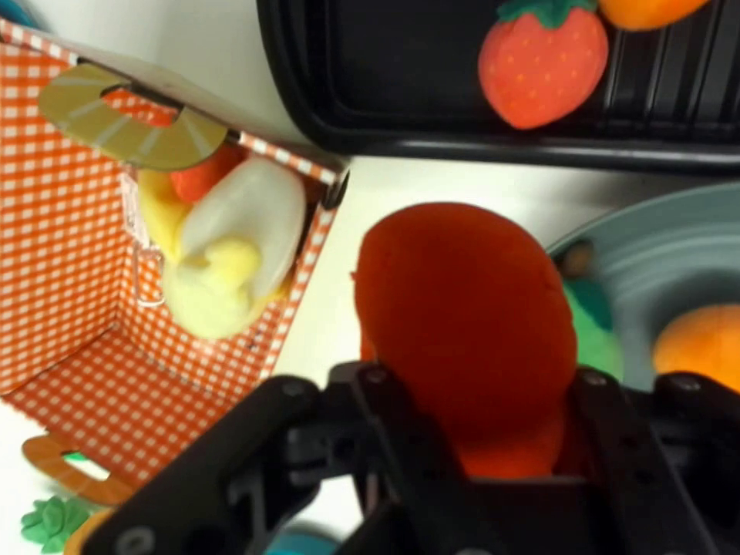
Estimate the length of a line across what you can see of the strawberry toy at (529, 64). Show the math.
Physical size ≈ 5.3 cm
Edges: (479, 64), (605, 64)
Size in the image = 605 − 479 = 126 px
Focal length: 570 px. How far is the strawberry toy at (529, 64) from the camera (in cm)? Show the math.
Distance from the camera = focal length × physical size / size in the image = 570 × 5.3 / 126 = 24.0 cm
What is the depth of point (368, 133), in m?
0.290
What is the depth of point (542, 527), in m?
0.086
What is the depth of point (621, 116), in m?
0.267
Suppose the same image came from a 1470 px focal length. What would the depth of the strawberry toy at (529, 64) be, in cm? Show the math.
Distance from the camera = focal length × physical size / size in the image = 1470 × 5.3 / 126 = 61.8 cm
